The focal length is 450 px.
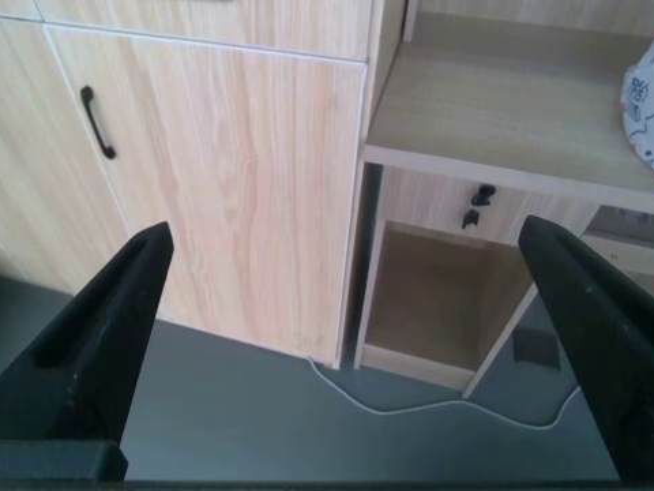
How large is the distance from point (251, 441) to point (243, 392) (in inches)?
4.28

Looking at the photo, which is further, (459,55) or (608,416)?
(459,55)

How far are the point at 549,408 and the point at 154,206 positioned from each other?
93.0cm

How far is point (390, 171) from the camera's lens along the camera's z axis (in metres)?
0.604

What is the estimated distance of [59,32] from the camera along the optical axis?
547mm

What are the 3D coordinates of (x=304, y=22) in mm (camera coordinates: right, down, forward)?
(-25, -235, 479)

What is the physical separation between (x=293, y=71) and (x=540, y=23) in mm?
534

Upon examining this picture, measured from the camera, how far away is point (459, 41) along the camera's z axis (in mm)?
765

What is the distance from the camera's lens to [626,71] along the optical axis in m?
0.715

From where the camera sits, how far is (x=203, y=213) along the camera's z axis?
724 millimetres

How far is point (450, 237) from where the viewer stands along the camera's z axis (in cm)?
115.8

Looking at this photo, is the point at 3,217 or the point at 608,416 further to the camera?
the point at 3,217

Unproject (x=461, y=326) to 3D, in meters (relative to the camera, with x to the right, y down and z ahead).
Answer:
(0.296, 0.182, 1.015)

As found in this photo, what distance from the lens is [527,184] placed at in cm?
56.0

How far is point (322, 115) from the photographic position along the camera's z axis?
55.4cm

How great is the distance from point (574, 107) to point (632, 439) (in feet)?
2.191

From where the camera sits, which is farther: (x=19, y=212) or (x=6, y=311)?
(x=6, y=311)
